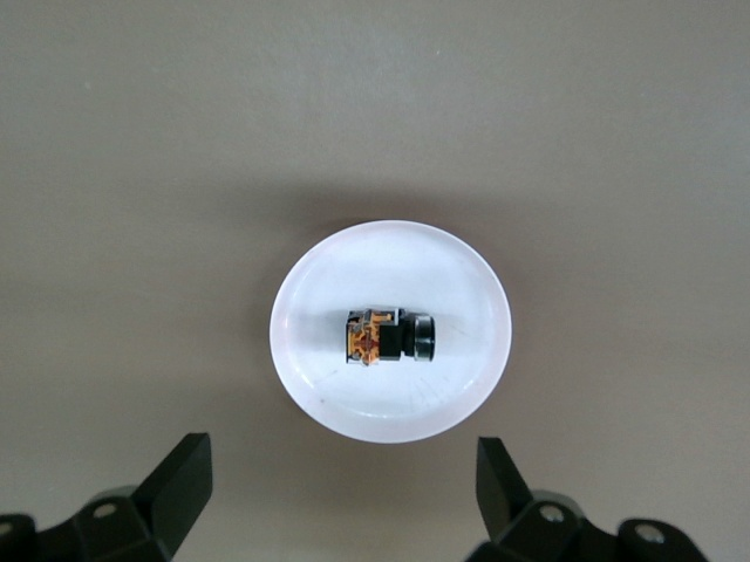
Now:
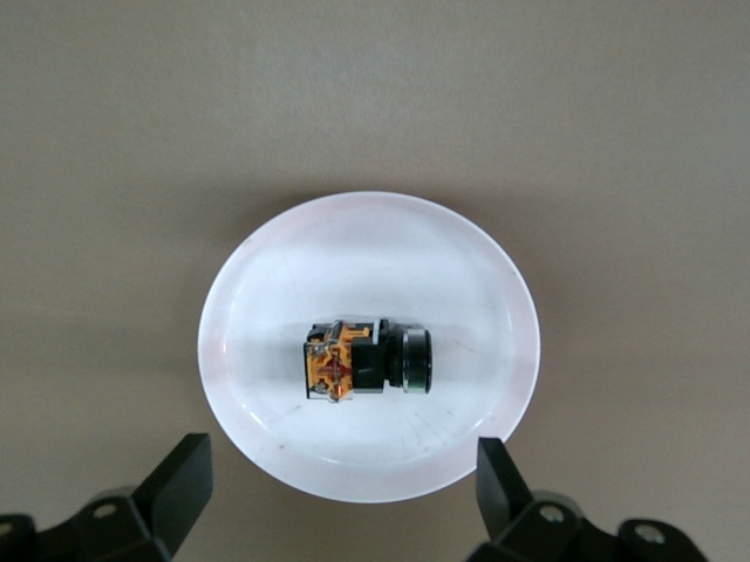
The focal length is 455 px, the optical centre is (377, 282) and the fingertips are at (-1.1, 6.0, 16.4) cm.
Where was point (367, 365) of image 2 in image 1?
[389, 340]
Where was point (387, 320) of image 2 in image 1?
[403, 309]
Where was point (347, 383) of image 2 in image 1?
[375, 352]
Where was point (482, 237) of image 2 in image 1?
[472, 253]
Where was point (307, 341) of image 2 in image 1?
[348, 322]
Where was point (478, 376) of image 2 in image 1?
[467, 352]
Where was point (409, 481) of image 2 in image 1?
[414, 428]
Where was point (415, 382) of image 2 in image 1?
[423, 353]
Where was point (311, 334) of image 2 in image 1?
[350, 317]
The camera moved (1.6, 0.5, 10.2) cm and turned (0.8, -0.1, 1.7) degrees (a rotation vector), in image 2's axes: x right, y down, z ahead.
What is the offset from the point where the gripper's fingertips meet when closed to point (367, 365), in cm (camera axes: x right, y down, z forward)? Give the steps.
Same point in image 1: (389, 340)
Lens distortion: small
Without the rotation = (389, 340) rotated by (-0.8, 0.1, -1.7) degrees = (392, 346)
Shift in x = 392 - 367 = 25 px
Pixels from centre = 392 - 377 = 15 px
Depth = (focal length · move right - pixels from centre · move ahead) / shift = (455 · 1.6 - 15 · 10.2) / 25 = (728 - 153) / 25 = 575 / 25 = 23.0 cm
Right of the camera = (x - centre x) · depth / focal length = (367 - 377) · 23.0 / 455 = -0.5 cm
Down from the camera = (y - centre y) · depth / focal length = (365 - 282) · 23.0 / 455 = 4.2 cm
Offset = (right, down, depth) - fingertips = (-0.5, 4.2, 23.0) - (-1.1, 6.0, 16.4) = (0.6, -1.8, 6.6) cm
Would closing now pinch that exact spot? no
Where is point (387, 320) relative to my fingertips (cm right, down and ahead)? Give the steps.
Same point in image 1: (403, 309)
Lens distortion: small
Without the rotation = (403, 309) rotated by (-0.8, 0.1, -1.7) degrees = (405, 315)
Shift in x = 405 - 387 = 18 px
Pixels from centre = 405 - 377 = 28 px
Depth = (focal length · move right - pixels from centre · move ahead) / shift = (455 · 1.6 - 28 · 10.2) / 18 = (728 - 285.6) / 18 = 442.4 / 18 = 24.6 cm
Right of the camera = (x - centre x) · depth / focal length = (387 - 377) · 24.6 / 455 = 0.5 cm
Down from the camera = (y - centre y) · depth / focal length = (320 - 282) · 24.6 / 455 = 2.1 cm
Offset = (right, down, depth) - fingertips = (0.5, 2.1, 24.6) - (-1.1, 6.0, 16.4) = (1.6, -3.9, 8.2) cm
Would closing now pinch that exact spot? no
